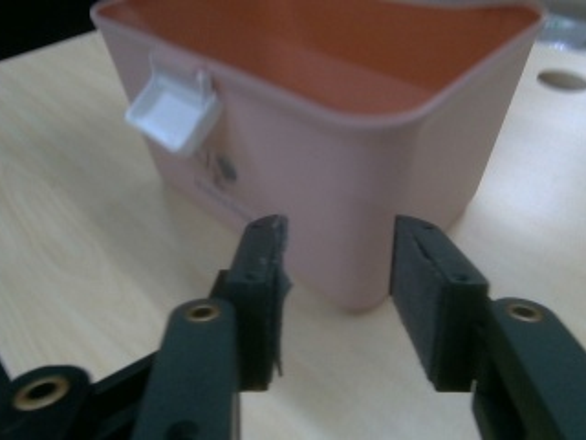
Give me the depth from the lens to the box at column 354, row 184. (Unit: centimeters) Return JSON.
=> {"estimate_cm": 15.6}
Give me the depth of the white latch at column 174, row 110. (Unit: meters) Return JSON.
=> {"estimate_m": 0.191}
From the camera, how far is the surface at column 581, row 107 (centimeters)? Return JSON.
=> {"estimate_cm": 36.8}
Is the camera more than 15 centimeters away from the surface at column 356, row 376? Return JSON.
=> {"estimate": true}
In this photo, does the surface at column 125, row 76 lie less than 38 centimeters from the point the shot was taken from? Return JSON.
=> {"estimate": true}
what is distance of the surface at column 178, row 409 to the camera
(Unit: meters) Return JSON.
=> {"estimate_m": 0.050}
